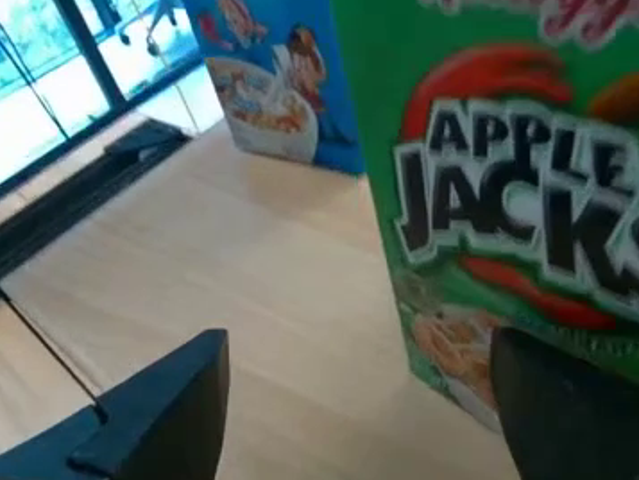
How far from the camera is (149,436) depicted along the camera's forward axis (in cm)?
6.8

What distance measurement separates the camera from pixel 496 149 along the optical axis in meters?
0.08

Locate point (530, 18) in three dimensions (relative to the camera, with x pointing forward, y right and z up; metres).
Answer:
(0.067, 0.024, 0.025)

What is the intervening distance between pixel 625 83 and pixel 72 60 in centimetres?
335.9

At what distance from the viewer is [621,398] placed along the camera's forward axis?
0.07 meters

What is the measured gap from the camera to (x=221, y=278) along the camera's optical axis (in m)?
0.20

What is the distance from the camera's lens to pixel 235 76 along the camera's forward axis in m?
0.23

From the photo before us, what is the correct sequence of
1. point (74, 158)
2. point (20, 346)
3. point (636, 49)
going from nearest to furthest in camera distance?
point (636, 49) < point (20, 346) < point (74, 158)

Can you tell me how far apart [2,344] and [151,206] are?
26.9 centimetres

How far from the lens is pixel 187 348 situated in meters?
0.10

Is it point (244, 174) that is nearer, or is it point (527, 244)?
point (527, 244)

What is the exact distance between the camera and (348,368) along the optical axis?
0.536 ft

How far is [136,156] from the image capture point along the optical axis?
569 millimetres

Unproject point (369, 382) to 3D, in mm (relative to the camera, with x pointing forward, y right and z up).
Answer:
(158, 14, -39)

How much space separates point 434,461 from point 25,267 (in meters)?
0.19

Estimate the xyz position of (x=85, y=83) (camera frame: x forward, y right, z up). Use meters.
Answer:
(2.982, -1.208, 0.805)

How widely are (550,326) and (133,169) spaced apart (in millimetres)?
514

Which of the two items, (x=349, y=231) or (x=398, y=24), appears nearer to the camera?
(x=398, y=24)

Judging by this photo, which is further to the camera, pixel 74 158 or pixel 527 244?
pixel 74 158

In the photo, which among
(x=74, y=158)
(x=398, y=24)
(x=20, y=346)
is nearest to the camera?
(x=398, y=24)

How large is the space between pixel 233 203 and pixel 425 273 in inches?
5.11

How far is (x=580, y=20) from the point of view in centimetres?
6.3

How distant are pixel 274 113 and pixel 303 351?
0.10 m
